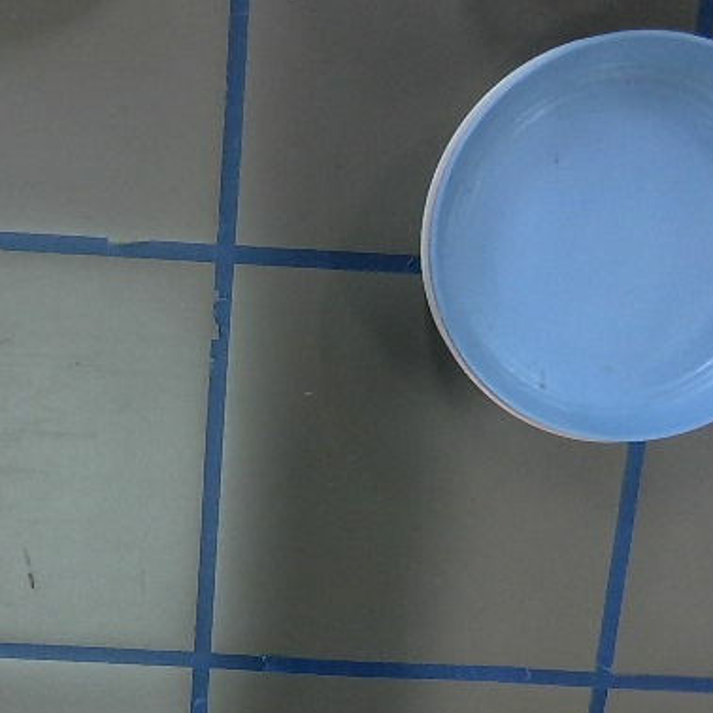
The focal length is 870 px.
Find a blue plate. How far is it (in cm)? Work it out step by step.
Position in the image: (627, 219)
Edge pixels: (626, 33), (626, 438)
Apparent span = 438 − 33 = 405 px
Real span ≈ 20.3 cm
Distance = focal length × real span ÷ apparent span = 870 × 20.3 ÷ 405 = 43.6 cm
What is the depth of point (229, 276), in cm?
48.4
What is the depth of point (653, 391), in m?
0.473
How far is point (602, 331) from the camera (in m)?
0.475
